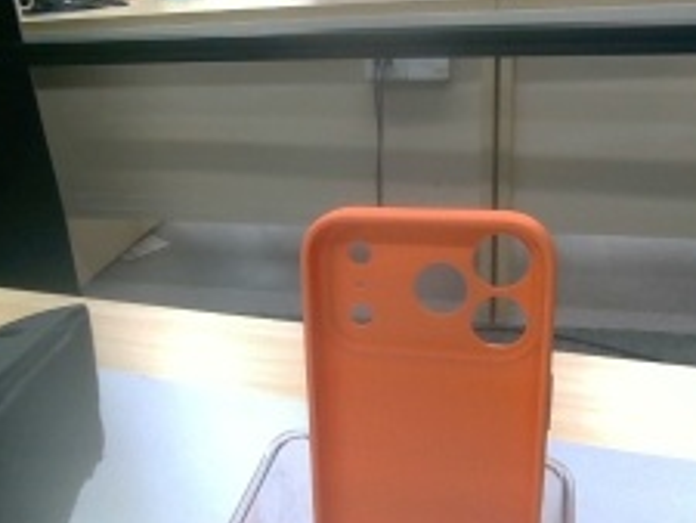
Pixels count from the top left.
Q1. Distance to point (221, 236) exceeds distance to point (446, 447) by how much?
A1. ~199.3cm

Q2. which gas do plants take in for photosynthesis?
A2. carbon dioxide

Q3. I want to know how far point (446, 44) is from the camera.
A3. ~95.6cm

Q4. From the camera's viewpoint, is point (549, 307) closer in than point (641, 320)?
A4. Yes

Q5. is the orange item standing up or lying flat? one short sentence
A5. It's standing up.

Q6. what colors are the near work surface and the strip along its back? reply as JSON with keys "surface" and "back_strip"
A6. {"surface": "pale blue-gray", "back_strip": "light wood color"}

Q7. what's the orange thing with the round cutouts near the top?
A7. a phone case

